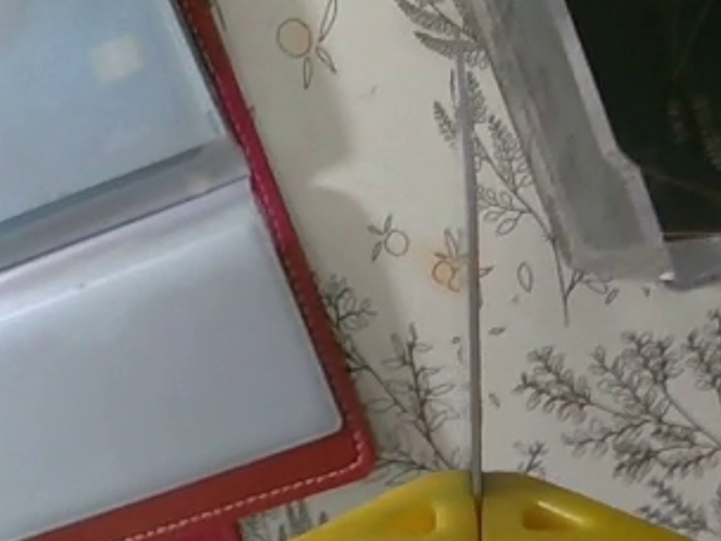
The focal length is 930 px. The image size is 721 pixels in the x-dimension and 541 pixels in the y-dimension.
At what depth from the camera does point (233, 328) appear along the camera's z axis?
0.718ft

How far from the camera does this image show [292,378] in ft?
0.721

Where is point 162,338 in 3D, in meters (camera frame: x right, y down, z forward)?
(-0.045, 0.015, 0.222)

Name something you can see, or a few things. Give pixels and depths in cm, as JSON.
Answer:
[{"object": "thin credit card", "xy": [468, 283], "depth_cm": 21.5}, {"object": "open card holder", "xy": [58, 214], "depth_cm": 22.0}]

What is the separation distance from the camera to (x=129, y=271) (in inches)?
8.66

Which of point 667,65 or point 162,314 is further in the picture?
point 162,314

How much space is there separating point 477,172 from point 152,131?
73mm

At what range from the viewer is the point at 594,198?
0.205m

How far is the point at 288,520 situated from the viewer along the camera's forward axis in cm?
23.8

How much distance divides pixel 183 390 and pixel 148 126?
61 millimetres

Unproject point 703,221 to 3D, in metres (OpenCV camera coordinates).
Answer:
(0.064, -0.009, 0.167)

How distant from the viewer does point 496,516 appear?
82 millimetres

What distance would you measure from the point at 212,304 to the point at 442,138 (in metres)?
0.065

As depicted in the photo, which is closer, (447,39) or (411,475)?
(447,39)

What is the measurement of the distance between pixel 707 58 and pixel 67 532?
0.185 m

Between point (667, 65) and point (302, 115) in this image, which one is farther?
point (302, 115)

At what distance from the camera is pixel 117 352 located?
0.225 metres

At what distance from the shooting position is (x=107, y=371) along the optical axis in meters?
0.227
